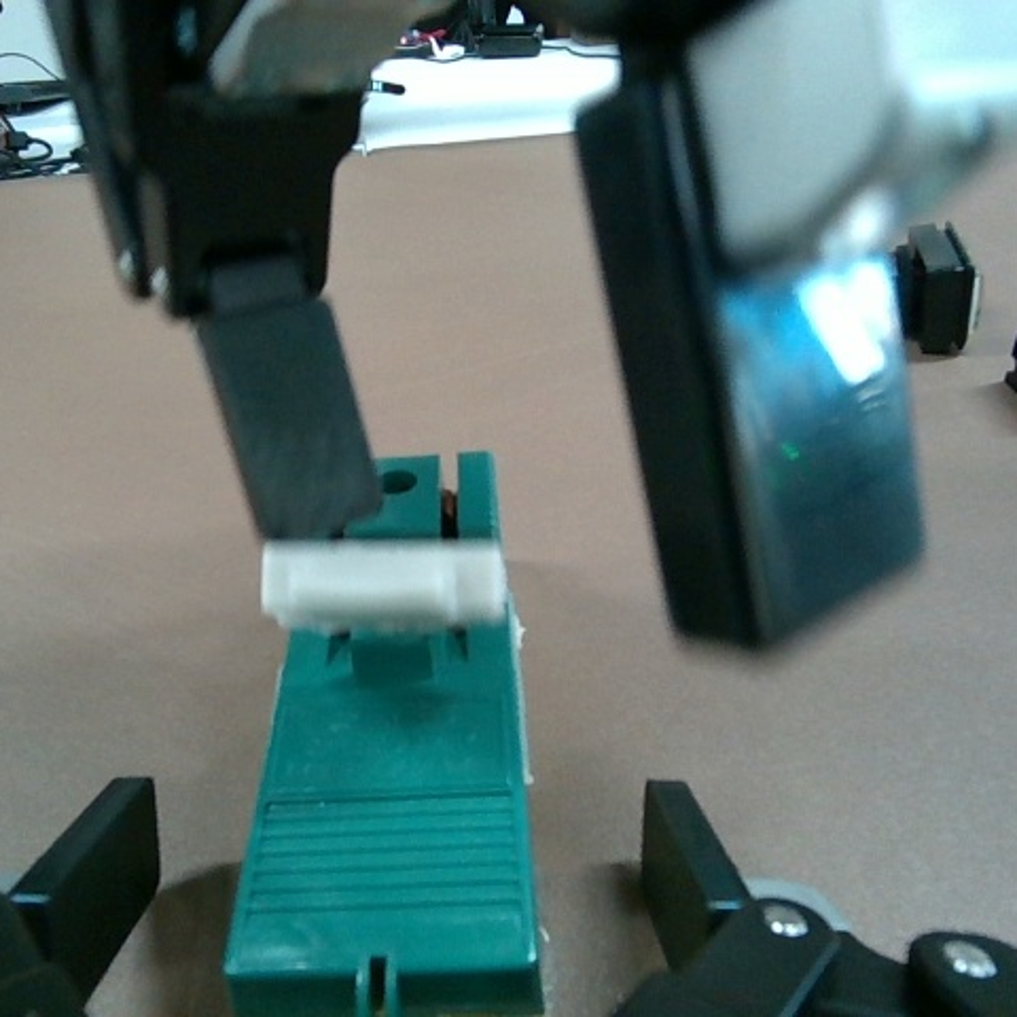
width (the white lever):
14 mm.
length of the white lever:
38 mm.
